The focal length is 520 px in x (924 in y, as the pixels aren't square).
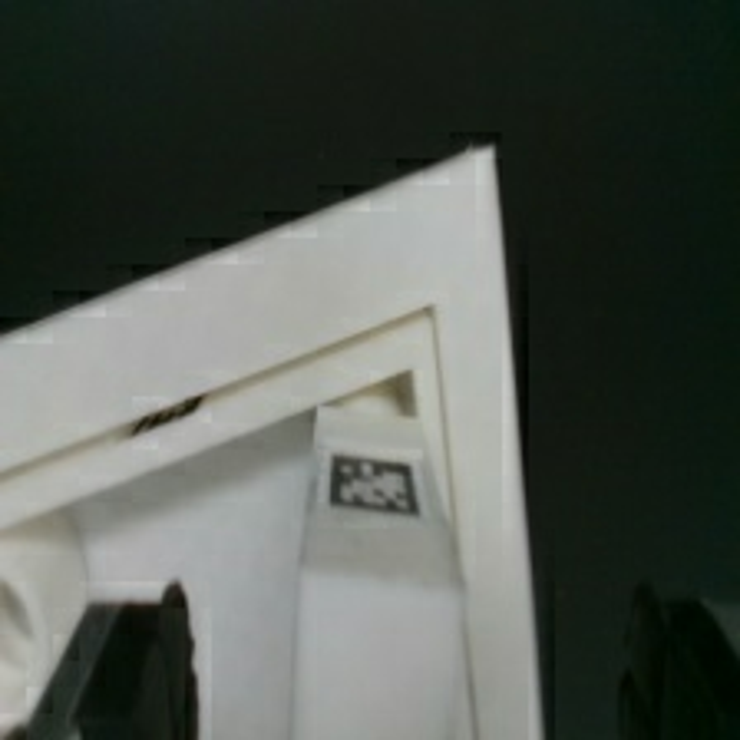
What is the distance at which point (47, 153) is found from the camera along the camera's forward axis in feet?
0.542

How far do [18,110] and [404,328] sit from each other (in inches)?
5.00

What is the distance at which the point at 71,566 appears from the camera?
0.174 meters

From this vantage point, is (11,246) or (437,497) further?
(11,246)

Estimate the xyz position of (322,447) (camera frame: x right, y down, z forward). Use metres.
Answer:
(-0.014, 0.012, 0.134)

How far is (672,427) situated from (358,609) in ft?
0.467

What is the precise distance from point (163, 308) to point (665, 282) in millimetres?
162

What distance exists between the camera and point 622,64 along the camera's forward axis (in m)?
0.169

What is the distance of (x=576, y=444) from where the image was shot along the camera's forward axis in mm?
186

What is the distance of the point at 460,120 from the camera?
169 mm

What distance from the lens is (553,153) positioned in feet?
0.564

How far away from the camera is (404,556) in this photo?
0.336ft

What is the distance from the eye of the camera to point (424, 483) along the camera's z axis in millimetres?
126

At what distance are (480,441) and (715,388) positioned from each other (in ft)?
0.310

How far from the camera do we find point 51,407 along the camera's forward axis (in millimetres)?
148

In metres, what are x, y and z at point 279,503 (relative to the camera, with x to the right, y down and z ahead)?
(-0.034, 0.027, 0.182)

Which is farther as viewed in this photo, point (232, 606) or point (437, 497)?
point (232, 606)

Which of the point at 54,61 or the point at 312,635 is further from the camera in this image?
the point at 54,61

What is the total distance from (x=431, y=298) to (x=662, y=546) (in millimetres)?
110

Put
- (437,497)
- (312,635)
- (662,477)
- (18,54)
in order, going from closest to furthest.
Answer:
(312,635), (437,497), (18,54), (662,477)

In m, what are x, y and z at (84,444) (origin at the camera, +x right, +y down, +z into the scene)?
(-0.084, 0.013, 0.150)

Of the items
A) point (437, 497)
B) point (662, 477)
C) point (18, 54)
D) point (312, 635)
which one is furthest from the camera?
point (662, 477)

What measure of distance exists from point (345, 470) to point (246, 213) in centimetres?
7.1
